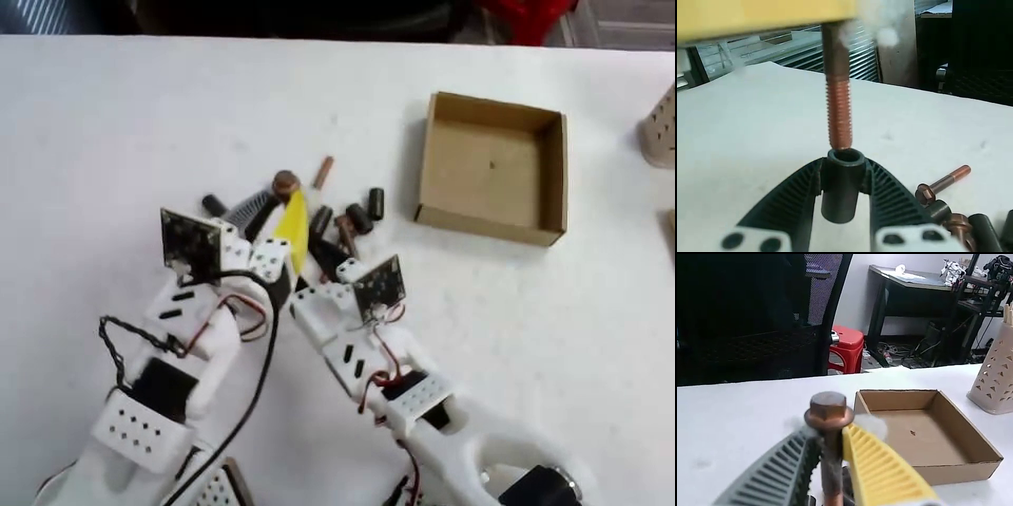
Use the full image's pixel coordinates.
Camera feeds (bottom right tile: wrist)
(1) depth of the copper bolt located at [830, 412]
Tell me briefly.
Solution: It's about 0.4ft away.
(2) If I drew a straight line from the point at [831, 474] to the copper bolt located at [830, 412], how long would it be? Tell me briefly.
Solution: Straight line: 0.1ft.
(3) Less than 0.76ft between the lens and the point at [832, 403]?
Solution: yes
(4) Say which is nearer to the lens: the point at [781, 306] or the point at [968, 270]. Tell me briefly.
Solution: The point at [781, 306] sits closer.
(5) What's the 3D distance the point at [781, 306] to the point at [943, 303]? Tell me briefly.
Solution: Around 7.0ft, point to point.
(6) The point at [950, 333] — depth? Tell me briefly.
Solution: It's about 7.6ft away.
(7) Taking 20ft as the threshold, is the point at [943, 303] beyond it from the camera?
Solution: no
(8) Please tell me the depth of the point at [831, 474] as seen from the camera. Tell me briefly.
Solution: 0.4ft.
